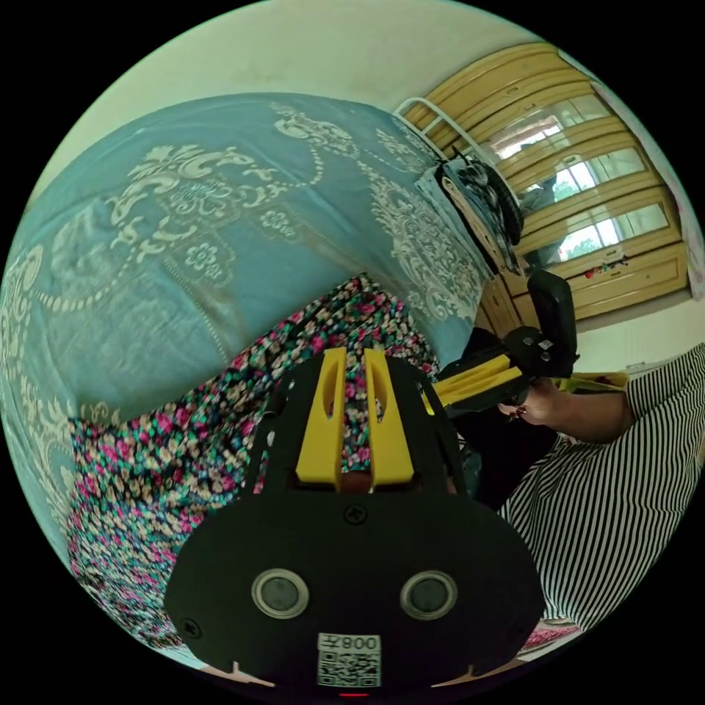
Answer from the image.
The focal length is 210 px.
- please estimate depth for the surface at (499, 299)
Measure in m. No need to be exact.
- Around 1.45 meters
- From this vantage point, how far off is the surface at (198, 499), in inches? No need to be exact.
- Around 6 inches
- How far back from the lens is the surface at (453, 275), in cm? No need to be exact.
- Around 49 centimeters
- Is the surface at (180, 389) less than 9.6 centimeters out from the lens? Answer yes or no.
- No
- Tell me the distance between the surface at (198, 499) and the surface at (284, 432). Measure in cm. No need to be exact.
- Around 20 centimeters
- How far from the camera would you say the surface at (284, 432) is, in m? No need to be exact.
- Around 0.07 meters
